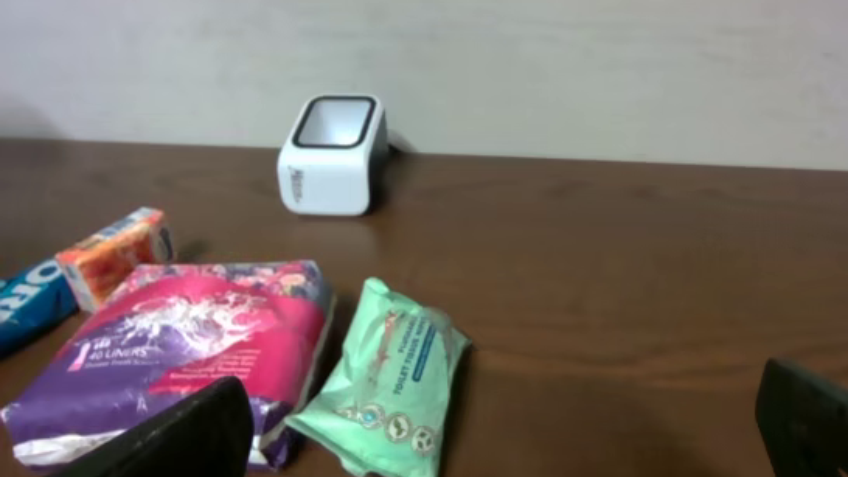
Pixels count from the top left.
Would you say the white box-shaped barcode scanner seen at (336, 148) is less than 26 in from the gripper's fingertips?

yes

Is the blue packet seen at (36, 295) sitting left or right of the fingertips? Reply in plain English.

Relative to the end effector, the blue packet seen at (36, 295) falls on the left.

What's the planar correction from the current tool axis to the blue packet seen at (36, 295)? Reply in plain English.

The in-plane displacement from the gripper axis to the blue packet seen at (36, 295) amounts to 31.9 cm to the left and 11.4 cm down.

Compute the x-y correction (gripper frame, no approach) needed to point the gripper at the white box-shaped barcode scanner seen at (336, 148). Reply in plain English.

The sideways and vertical offset from the gripper's axis to the white box-shaped barcode scanner seen at (336, 148) is 14.7 cm to the left and 5.2 cm down.

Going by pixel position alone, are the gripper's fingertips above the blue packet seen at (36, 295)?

No.

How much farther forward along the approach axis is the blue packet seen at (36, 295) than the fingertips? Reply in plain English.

Along the tool axis, the blue packet seen at (36, 295) sits beyond the tool tip by 22.3 cm.

